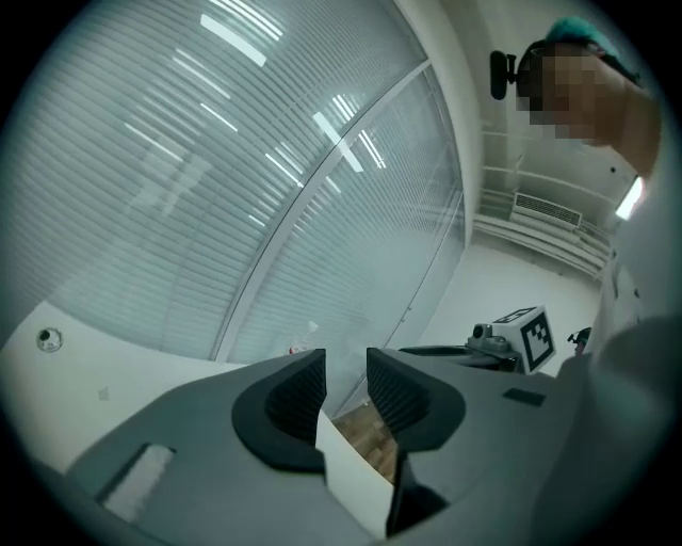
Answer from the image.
Roughly how much farther back than the spot at pixel (270, 296) is the spot at pixel (454, 171)?
A. 2792 millimeters
B. 950 millimeters
C. 1628 millimeters
D. 554 millimeters
D
Depth estimate for the spot at pixel (306, 316), please.
A. 565 millimeters
B. 835 millimeters
A
Work out whether the spot at pixel (421, 341) or the spot at pixel (416, 149) is the more distant one.
A. the spot at pixel (421, 341)
B. the spot at pixel (416, 149)
A
Please give distance of the spot at pixel (454, 171) from the spot at pixel (391, 212).
A. 3563 millimeters
B. 1821 millimeters
C. 931 millimeters
D. 6970 millimeters
C
How far off is the spot at pixel (391, 212) from whoever took this picture?
A. 670 millimeters
B. 1068 millimeters
A
Tell me if the spot at pixel (401, 196) is beyond 2000 millimeters from the camera.
A. Yes
B. No
B
Kindly provide the distance between the spot at pixel (306, 316) and the spot at pixel (401, 196).
A. 2022 millimeters
B. 656 millimeters
C. 374 millimeters
D. 1152 millimeters
B
